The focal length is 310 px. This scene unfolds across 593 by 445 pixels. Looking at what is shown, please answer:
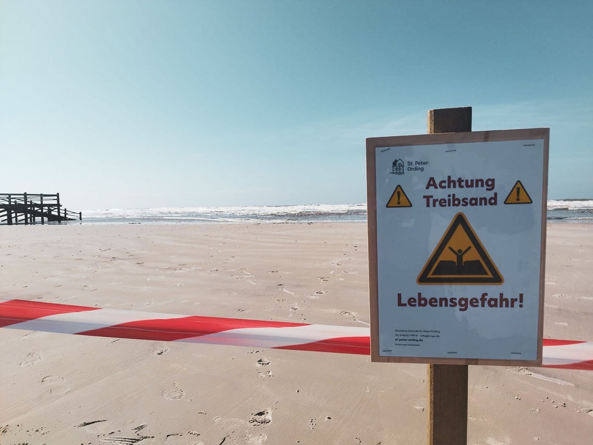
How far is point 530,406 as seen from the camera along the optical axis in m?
2.30

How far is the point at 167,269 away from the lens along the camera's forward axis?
6562 millimetres

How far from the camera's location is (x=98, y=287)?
206 inches

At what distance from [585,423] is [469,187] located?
2176 millimetres

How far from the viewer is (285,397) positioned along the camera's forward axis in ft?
7.99

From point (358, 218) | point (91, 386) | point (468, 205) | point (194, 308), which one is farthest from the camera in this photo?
point (358, 218)

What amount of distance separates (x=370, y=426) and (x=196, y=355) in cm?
177

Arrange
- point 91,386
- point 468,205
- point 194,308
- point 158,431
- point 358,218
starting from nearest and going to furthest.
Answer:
point 468,205 < point 158,431 < point 91,386 < point 194,308 < point 358,218

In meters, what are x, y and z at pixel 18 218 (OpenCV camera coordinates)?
(-28.84, -0.44, 32.22)

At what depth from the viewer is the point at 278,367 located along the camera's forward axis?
2842 millimetres

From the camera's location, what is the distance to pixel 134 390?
2553mm

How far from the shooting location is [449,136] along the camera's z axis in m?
1.22

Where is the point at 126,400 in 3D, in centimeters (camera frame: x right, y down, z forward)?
(-133, 139, 243)

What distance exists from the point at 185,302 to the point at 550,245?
9879 millimetres

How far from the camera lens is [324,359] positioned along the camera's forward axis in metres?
2.99

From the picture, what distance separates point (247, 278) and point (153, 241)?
21.9ft

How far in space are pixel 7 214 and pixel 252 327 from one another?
3539 centimetres

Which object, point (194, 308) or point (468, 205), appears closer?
point (468, 205)

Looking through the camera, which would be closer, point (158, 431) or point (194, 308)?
point (158, 431)

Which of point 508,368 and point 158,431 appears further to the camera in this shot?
point 508,368

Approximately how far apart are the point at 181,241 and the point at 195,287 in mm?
6030

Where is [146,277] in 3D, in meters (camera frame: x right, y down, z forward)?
(-2.85, 1.05, 5.92)

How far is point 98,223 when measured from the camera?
2423 centimetres
